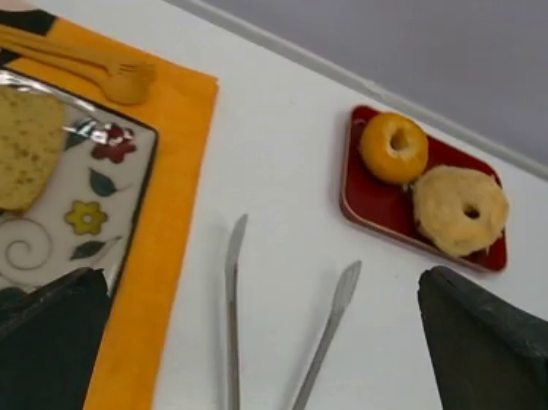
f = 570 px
Depth estimate for the spot at (418, 51), please. Report lengths in m. No need to be exact. 0.70 metres
Tell me the distance from the viewpoint to the spot at (301, 340). Report lengths in m. No need to be exact. 0.54 metres
What's the camera's distance to the spot at (257, 258)? Report lengths in m. No need to be exact. 0.55 metres
Do you think the spot at (349, 222) or the spot at (208, 301) is closer to the camera? the spot at (208, 301)
In terms of distance to the camera, which is greater: the spot at (500, 159) or the spot at (328, 315)? the spot at (500, 159)
Please give distance of the spot at (418, 51) from the spot at (500, 159). Report lengths in m. No need to be exact. 0.21 metres
Can you measure the spot at (208, 301) to the spot at (301, 340)? Report lengths in m. No need to be exact. 0.10 metres
